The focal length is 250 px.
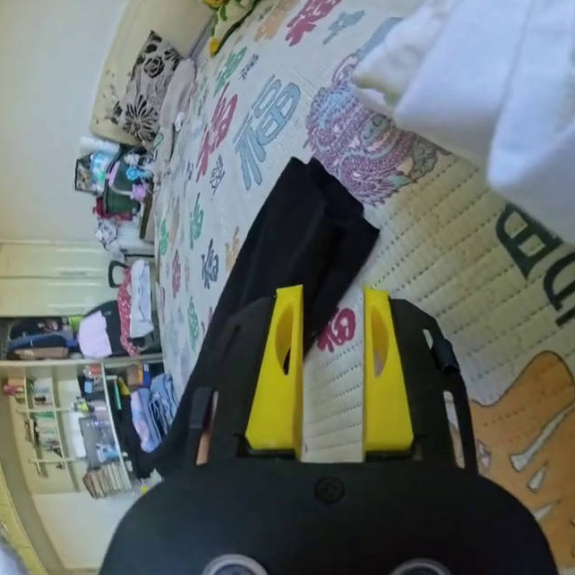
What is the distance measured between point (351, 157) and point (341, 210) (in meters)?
0.044

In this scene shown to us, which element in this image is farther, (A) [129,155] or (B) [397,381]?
(A) [129,155]

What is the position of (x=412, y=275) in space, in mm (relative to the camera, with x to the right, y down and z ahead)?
(71, -7, 131)

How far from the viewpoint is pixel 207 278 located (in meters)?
0.417

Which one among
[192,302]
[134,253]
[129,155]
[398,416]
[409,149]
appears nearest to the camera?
[398,416]

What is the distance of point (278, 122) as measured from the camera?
0.259 m

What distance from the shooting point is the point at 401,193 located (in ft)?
0.449

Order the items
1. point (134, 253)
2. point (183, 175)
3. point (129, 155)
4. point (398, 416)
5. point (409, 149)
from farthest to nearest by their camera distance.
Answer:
point (134, 253)
point (129, 155)
point (183, 175)
point (409, 149)
point (398, 416)

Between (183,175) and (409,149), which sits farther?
(183,175)

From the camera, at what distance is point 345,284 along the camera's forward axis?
6.76 inches

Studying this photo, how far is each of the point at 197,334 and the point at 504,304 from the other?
49.1cm

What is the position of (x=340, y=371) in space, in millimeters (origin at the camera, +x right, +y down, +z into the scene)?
(38, 62, 176)

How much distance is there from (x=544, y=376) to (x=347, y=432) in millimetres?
143

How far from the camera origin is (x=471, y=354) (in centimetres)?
10.2

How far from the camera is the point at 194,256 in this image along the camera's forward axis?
0.491 meters

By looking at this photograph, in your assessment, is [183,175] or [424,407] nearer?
[424,407]

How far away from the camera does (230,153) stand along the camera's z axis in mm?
370

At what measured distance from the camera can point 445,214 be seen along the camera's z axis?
0.115 meters

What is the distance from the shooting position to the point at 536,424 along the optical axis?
0.226 feet

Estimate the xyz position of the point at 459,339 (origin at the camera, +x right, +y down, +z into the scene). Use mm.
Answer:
(87, 27, 108)

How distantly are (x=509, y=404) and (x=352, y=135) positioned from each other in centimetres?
20.3

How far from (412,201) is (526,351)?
10.4 centimetres
